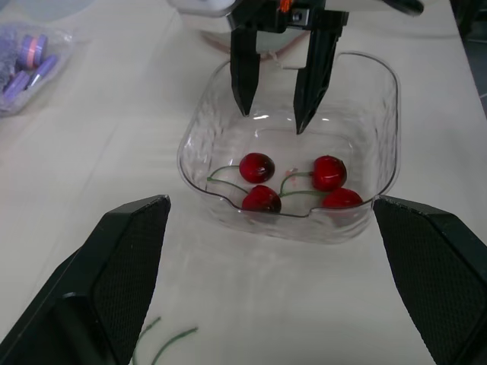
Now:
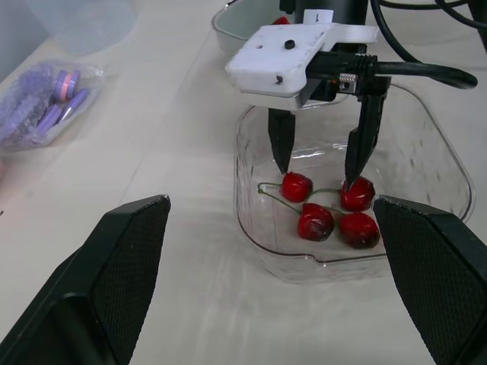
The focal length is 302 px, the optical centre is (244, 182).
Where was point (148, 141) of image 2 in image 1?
[122, 107]
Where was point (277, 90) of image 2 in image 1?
moved
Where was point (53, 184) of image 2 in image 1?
[25, 152]
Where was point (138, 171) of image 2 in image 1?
[112, 137]
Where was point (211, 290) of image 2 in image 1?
[186, 246]
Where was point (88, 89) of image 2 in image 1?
[57, 55]
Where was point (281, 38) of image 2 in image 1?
out of view
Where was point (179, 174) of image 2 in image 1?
[153, 139]
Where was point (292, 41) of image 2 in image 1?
out of view
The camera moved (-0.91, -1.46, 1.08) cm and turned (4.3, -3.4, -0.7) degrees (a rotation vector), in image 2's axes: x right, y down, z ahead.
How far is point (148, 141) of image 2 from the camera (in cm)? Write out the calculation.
In image 1: (122, 107)
Lens distortion: small
Corrected for the turn = (122, 107) rotated by (-4.3, 3.4, 0.7) degrees = (145, 131)
Shift in y = 131 - 141 = -10 px
Pixels from centre = 131 - 182 = -51 px
Depth = (focal length * move down - pixels from centre * move ahead) / shift = (302 * (-1.46) - (-51) * 1.08) / (-10) = (-440.92 - (-55.08)) / (-10) = -385.84 / (-10) = 38.6 cm
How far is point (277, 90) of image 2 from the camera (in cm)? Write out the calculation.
In image 1: it moved, so can't triangulate
Estimated depth ≈ 15.4 cm
